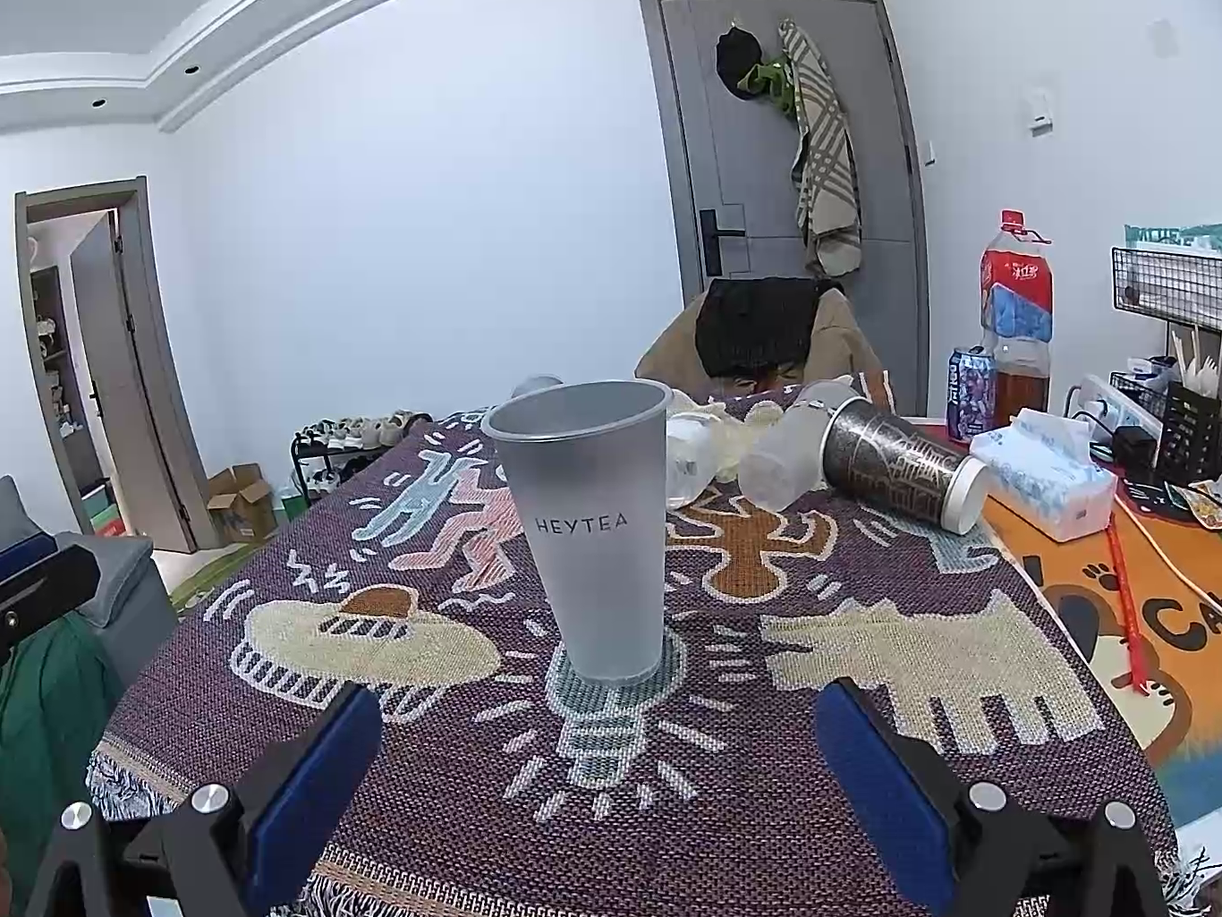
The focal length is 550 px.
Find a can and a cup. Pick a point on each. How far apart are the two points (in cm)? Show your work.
Can: at (971, 366), depth: about 50.5 cm
Cup: at (583, 451), depth: about 21.3 cm
Gap across the image: about 46.3 cm
Depth gap = 50.5 - 21.3 = 29.2 cm
Distance = sqrt(gap across the image^2 + depth gap^2) = sqrt(46.3^2 + 29.2^2) = 54.7 cm
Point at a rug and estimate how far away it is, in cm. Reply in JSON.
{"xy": [558, 851], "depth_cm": 20.2}
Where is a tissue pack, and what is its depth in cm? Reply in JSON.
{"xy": [1050, 483], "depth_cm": 33.8}
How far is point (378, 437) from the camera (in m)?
1.99
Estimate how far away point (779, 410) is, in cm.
64.4
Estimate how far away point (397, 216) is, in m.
1.78
